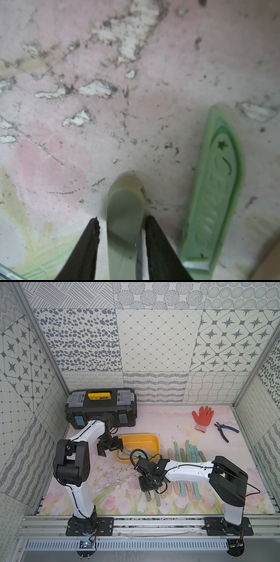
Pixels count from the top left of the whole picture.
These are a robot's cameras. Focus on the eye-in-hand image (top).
From this vantage point, how far off is the green knife at [214, 189]? I need it in m. No need to be exact. Tell me briefly.
Answer: 0.07 m.
In the wrist-mounted camera's picture, how far above or below the tool's aim does the green knife at [214, 189] appear? I need it in m. No need to be exact. Tell me briefly.
Answer: Target offset 0.03 m up.
What offset, measured in the gripper's frame, separates the fingertips from the grey-green fruit knife at [125, 205]? I need it in m. No need to be exact. Answer in a sentence.
Answer: It needs 0.00 m to the right, 0.02 m up and 0.00 m back.
Right or left: which way to slide the gripper toward the green knife at [214, 189]? Tell me briefly.
Answer: Going by the photo, right.
